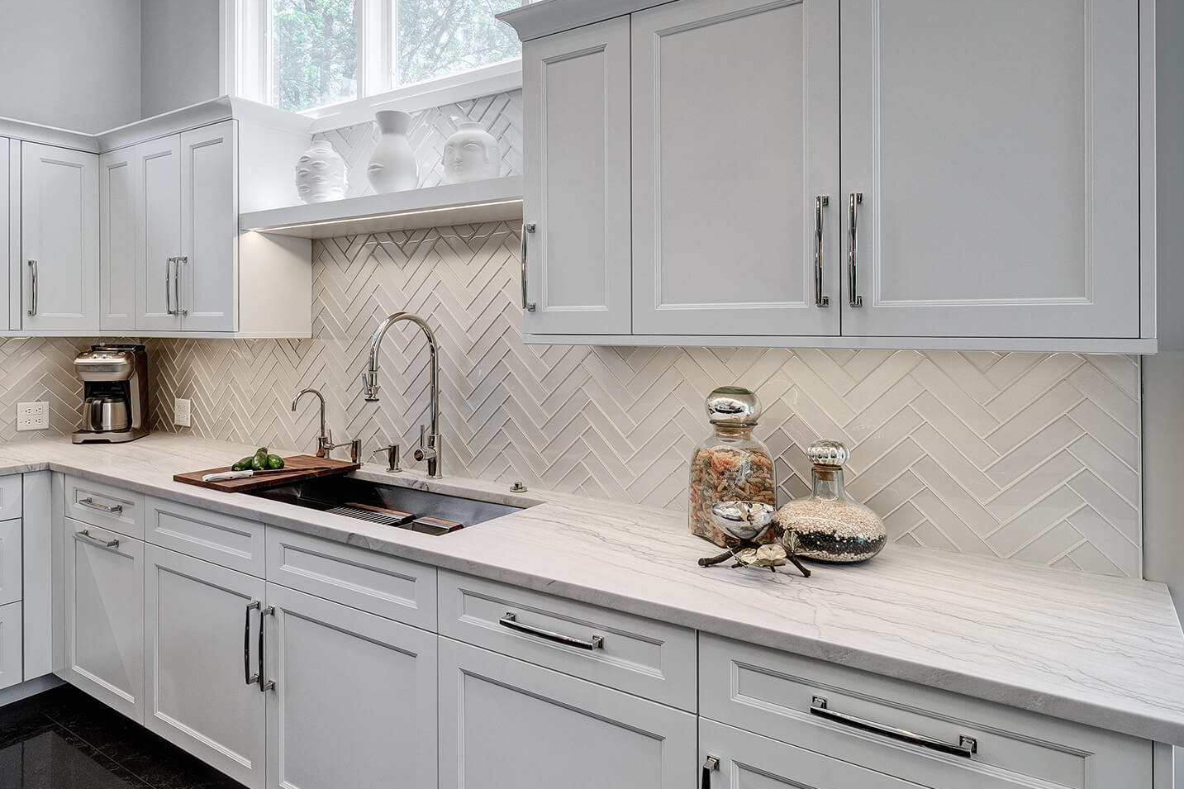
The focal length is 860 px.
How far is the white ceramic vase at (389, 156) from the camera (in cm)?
265.6
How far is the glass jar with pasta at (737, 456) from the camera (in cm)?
192.2
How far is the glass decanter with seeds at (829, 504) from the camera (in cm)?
177.6
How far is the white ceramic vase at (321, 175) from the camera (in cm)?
292.0
